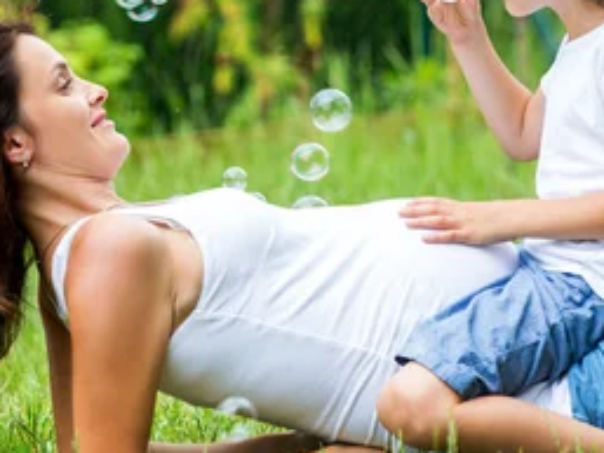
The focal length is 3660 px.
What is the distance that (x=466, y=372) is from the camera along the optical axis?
4.97 m

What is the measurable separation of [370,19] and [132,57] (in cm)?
265

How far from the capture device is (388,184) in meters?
10.2

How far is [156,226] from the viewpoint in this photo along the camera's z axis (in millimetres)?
5060

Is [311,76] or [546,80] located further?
[311,76]

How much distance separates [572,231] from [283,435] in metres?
0.73

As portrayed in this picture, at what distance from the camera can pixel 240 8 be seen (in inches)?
546

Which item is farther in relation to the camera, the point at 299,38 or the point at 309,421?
the point at 299,38

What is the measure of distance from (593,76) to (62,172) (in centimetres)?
77

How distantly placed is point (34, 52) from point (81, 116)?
0.41 ft

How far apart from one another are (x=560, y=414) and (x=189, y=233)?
1.90 ft

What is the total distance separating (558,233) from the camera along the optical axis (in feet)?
16.8

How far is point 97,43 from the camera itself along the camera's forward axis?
40.3ft

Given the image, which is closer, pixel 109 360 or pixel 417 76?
pixel 109 360

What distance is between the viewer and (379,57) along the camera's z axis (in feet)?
48.4

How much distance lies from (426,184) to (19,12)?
14.5 ft

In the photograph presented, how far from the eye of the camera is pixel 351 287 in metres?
5.24

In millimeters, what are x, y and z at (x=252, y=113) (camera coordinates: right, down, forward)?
(-177, -404, 13093)

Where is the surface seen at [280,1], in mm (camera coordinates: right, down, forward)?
(-86, -919, 14903)

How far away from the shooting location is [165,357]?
5.06m

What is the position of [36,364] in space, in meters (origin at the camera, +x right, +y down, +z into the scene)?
(-0.54, 0.28, 7.44)
